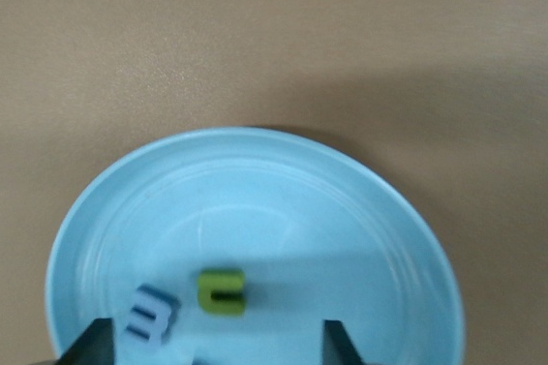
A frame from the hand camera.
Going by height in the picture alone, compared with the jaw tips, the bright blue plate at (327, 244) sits higher.
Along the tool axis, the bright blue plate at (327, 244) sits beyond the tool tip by 0.022 metres.
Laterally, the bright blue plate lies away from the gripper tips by 0.052 metres to the right.
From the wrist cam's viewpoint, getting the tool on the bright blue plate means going up.
